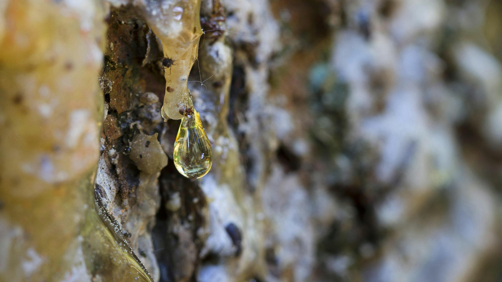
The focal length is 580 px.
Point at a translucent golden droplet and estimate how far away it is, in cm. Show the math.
Pixel: (192, 148)
Edge pixels: (193, 110), (194, 177)
Size in the image = √((194 - 193)² + (177 - 110)²) = 67 px
Actual size ≈ 1.1 cm
Depth = focal length × actual size / size in the image = 580 × 1.1 / 67 = 9.5 cm
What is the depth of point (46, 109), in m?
0.071
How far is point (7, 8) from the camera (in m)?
0.068
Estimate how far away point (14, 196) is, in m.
0.071
